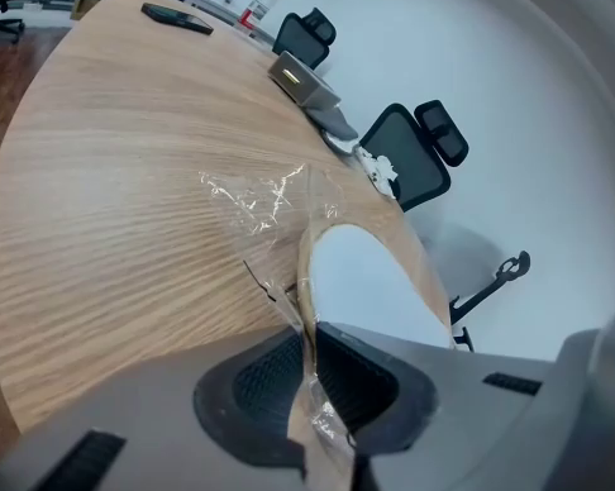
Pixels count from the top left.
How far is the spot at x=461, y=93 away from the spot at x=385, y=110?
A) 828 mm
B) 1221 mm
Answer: A)
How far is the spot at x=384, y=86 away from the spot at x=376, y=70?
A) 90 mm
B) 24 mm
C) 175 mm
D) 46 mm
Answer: C)
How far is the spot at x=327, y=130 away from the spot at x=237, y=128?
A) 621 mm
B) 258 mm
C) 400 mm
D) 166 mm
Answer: B)
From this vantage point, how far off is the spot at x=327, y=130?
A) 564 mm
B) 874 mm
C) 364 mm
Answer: C)
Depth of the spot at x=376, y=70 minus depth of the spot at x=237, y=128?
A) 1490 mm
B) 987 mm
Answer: B)
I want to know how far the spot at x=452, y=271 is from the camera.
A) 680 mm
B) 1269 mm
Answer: B)
